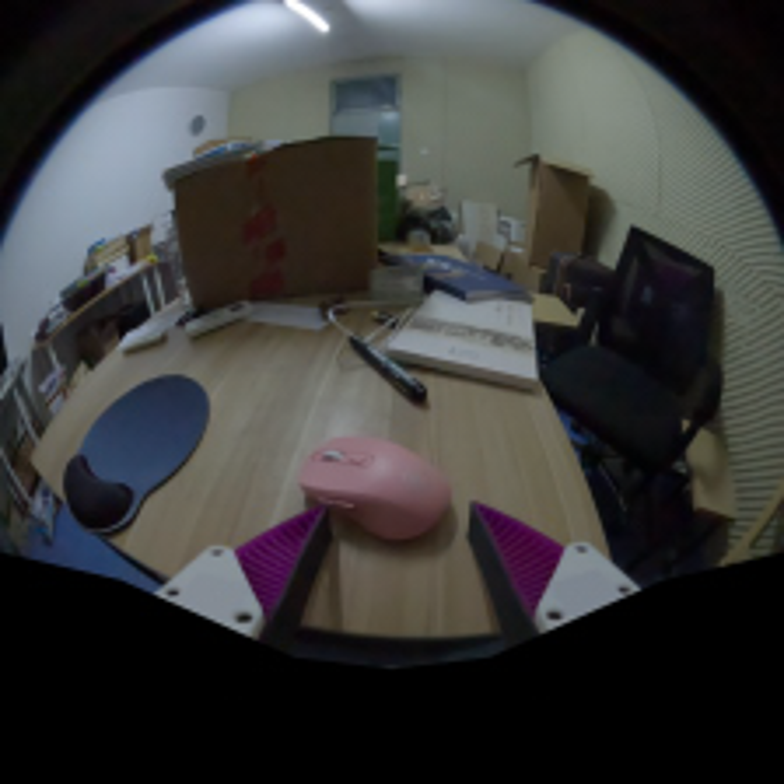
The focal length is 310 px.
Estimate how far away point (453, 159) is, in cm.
269.6
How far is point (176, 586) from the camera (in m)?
0.06
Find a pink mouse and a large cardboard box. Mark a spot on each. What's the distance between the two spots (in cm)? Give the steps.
Pink mouse: pixel (386, 488), depth ≈ 17.7 cm
Large cardboard box: pixel (299, 218), depth ≈ 46.8 cm
Gap in the image plane ≈ 40.2 cm
Depth gap = 46.8 - 17.7 = 29.1 cm
Distance = √(gap in the image plane² + depth gap²) = √(40.2² + 29.1²) = 49.6 cm
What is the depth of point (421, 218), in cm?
102.9
